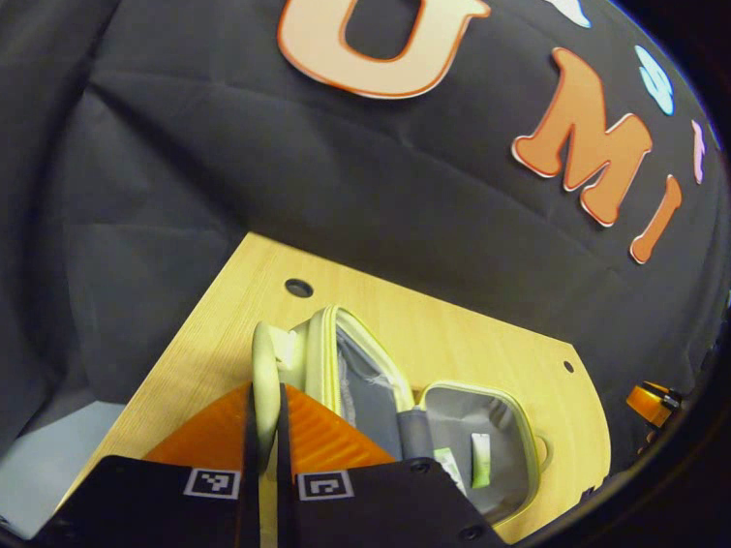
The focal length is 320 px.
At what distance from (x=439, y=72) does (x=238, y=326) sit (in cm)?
61.2

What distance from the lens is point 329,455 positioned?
0.089 m

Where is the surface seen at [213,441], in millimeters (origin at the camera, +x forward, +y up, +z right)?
(85, -69, -47)

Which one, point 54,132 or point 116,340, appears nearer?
point 54,132

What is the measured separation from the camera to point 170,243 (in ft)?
2.072

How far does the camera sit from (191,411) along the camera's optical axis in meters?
0.282

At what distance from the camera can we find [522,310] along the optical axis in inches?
33.97

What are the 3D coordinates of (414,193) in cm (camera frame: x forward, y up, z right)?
(61.6, 18.3, 10.8)

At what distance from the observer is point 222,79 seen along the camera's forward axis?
42.7cm

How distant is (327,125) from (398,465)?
1.902ft

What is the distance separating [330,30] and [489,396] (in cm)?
75.4

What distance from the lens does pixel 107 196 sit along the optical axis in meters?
0.492

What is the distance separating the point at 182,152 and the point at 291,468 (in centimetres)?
67.0

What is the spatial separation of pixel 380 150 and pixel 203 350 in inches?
19.59

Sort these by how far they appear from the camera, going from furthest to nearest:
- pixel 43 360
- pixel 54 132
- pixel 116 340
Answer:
pixel 116 340 > pixel 43 360 > pixel 54 132

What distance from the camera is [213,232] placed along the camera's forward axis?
0.671 m

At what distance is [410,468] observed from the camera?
3.06 inches

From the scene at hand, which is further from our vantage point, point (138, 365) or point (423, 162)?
point (138, 365)

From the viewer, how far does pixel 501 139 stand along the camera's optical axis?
532mm

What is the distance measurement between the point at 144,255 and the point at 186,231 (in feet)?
0.422

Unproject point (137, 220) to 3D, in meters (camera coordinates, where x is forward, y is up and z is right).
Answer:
(0.565, 0.140, -0.522)

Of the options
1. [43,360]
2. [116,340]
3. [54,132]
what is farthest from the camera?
[116,340]
